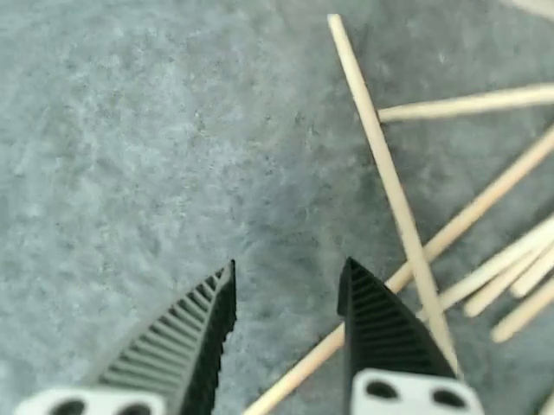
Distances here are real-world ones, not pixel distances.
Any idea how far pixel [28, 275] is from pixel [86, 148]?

Roughly 6 cm.

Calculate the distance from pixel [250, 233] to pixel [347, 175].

Roughly 5 cm.

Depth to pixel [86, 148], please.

Roughly 17 cm.

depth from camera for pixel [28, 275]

Roughly 17 cm.

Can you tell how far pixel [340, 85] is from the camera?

Roughly 16 cm.

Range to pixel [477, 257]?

Roughly 16 cm.

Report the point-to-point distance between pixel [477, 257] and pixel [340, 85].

Roughly 9 cm.

